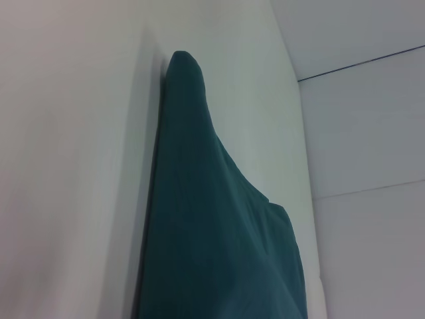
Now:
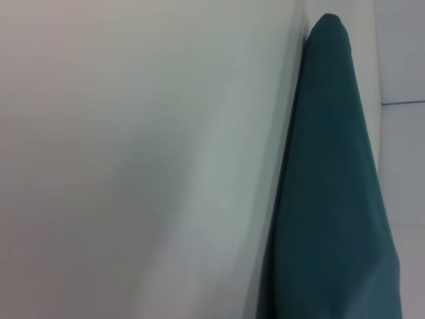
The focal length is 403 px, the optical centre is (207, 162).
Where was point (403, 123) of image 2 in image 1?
[321, 96]
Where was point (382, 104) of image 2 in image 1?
[299, 80]
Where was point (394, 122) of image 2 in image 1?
[312, 97]
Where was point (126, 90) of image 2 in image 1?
out of view
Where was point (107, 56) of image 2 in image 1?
out of view
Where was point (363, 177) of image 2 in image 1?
[214, 222]
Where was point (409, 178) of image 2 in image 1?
[334, 149]
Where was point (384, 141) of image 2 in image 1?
[307, 117]
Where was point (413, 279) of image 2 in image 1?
[353, 246]
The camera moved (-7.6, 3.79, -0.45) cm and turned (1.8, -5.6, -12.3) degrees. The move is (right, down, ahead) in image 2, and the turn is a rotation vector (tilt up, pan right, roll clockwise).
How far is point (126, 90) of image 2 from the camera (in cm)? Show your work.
Match in image 1: out of view, so can't triangulate
Estimated depth ≈ 12.7 cm
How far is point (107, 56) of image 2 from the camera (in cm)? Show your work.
Match in image 1: out of view, so can't triangulate
Estimated depth ≈ 11.9 cm
